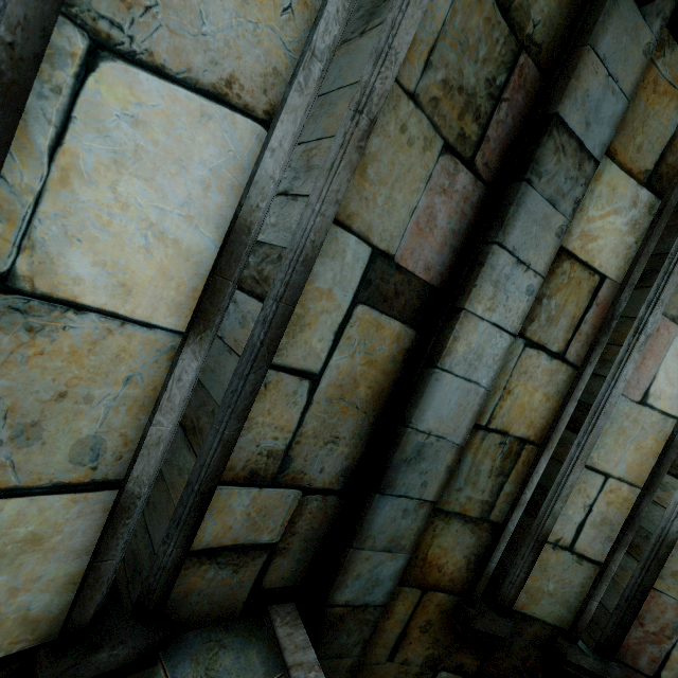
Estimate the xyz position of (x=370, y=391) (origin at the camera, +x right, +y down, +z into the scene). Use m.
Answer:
(0.17, 0.28, 1.84)

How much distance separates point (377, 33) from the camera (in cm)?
131

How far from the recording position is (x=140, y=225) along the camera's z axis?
1007mm

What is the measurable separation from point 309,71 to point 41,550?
1838 mm

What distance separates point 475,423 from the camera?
2246mm

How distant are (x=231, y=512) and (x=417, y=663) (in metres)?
2.14

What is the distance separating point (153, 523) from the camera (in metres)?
1.53

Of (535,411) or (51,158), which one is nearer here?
(51,158)

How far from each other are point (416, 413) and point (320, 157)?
1353 mm

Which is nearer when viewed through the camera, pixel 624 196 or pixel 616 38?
pixel 616 38

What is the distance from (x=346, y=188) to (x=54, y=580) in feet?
5.91

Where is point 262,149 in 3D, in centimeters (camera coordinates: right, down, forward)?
(-26, -64, 115)

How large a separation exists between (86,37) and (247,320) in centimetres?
91

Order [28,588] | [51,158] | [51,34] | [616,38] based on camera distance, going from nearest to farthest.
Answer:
1. [51,34]
2. [51,158]
3. [28,588]
4. [616,38]

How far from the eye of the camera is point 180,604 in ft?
5.21

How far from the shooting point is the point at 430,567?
2389 mm

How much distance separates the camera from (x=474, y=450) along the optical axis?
7.53 ft

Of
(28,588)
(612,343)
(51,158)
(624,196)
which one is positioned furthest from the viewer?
(612,343)

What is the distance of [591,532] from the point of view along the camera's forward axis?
2.57m

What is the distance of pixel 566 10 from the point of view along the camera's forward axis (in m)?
1.78

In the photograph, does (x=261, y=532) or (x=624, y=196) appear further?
(x=624, y=196)

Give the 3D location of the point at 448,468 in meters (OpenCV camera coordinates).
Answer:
(0.67, 0.79, 2.08)

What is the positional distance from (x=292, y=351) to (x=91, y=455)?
0.80 meters
